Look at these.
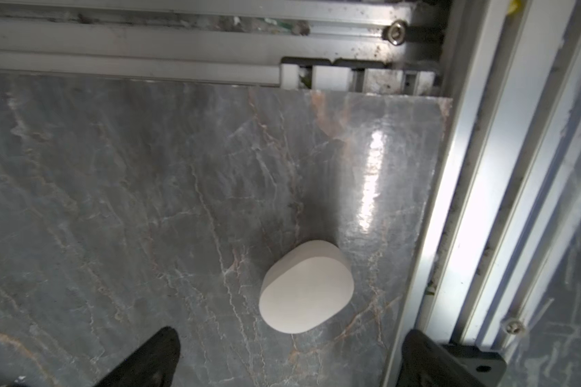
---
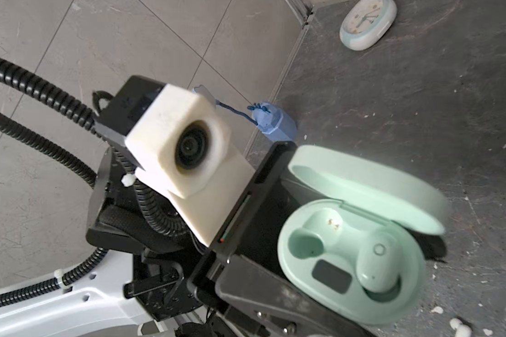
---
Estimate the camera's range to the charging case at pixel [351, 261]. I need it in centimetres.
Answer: 11.9 centimetres
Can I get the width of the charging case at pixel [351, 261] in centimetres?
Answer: 5.5 centimetres
